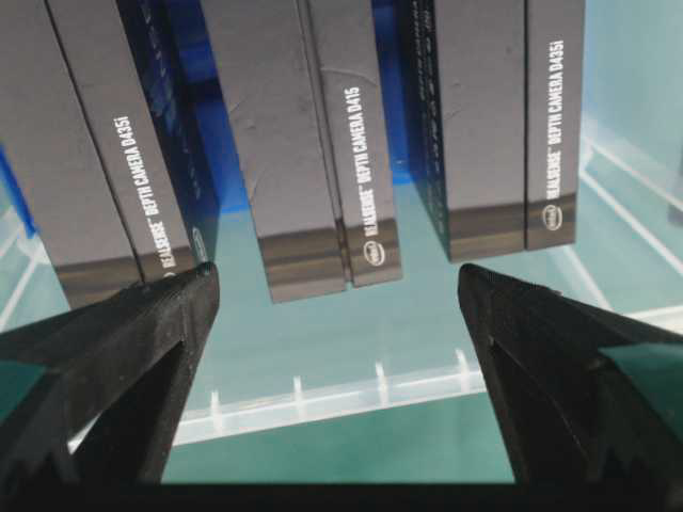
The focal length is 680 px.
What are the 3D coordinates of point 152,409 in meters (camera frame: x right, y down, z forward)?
(-0.038, 0.033, 0.136)

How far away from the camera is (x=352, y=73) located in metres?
0.234

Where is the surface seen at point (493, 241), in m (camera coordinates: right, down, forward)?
(0.061, -0.001, 0.273)

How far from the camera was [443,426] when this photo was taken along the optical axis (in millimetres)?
482

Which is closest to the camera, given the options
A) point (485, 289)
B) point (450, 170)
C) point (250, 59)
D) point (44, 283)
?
point (485, 289)

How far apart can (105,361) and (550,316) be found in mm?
75

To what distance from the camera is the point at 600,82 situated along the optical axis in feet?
1.050

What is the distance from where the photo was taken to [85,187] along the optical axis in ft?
0.798

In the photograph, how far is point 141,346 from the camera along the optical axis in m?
0.124

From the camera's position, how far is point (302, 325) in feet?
0.932

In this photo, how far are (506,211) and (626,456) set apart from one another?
18.5cm

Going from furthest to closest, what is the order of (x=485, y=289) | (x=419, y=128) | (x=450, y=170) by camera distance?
1. (x=419, y=128)
2. (x=450, y=170)
3. (x=485, y=289)

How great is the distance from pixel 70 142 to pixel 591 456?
0.198 m

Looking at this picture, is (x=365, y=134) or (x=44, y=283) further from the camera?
(x=44, y=283)

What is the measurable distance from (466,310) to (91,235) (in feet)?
0.496

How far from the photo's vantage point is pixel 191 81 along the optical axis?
0.319 meters

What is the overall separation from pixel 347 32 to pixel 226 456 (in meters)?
0.335

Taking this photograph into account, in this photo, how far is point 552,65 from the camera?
241 millimetres

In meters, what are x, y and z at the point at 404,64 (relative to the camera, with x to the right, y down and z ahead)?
(0.029, -0.081, 0.310)

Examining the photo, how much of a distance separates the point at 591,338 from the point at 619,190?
231 mm

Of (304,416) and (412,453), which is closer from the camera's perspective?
(304,416)

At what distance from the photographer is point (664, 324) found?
0.258 m

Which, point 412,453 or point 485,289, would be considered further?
point 412,453
